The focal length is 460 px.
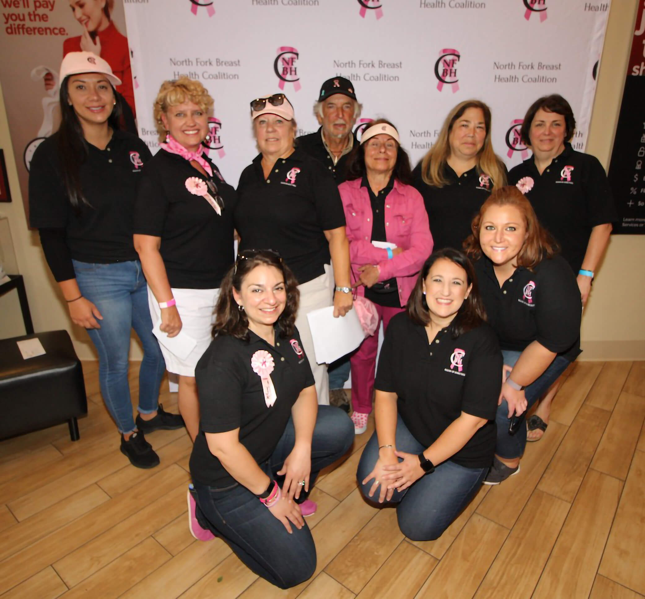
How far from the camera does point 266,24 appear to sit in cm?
279

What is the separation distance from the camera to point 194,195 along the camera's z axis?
6.53 ft

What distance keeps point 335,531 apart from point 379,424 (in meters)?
0.52

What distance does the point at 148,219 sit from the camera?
191 centimetres

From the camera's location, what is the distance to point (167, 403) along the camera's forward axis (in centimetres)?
308

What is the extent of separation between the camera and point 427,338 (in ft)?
6.11

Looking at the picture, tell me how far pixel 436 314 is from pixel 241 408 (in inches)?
32.5

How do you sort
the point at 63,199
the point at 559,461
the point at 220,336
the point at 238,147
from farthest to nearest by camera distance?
the point at 238,147 → the point at 559,461 → the point at 63,199 → the point at 220,336

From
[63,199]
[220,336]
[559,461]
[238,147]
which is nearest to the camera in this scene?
[220,336]

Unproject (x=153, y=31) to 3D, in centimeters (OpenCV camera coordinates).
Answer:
(-102, -161, 280)

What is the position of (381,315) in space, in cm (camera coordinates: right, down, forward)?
(33, 9, 259)

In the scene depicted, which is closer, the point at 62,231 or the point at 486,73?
the point at 62,231

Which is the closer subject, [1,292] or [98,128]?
[98,128]

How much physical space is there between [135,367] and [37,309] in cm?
85

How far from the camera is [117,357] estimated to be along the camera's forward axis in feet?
7.46

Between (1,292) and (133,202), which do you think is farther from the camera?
(1,292)

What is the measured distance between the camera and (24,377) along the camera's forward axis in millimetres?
2381

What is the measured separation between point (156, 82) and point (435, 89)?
5.68 ft

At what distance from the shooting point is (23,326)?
3.46 m

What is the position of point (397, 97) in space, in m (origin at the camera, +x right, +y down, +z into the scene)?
(0.47, -1.26, 2.91)

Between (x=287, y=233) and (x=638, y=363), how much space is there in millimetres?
2981

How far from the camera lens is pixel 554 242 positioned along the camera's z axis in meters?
2.03

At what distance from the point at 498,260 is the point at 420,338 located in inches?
18.3
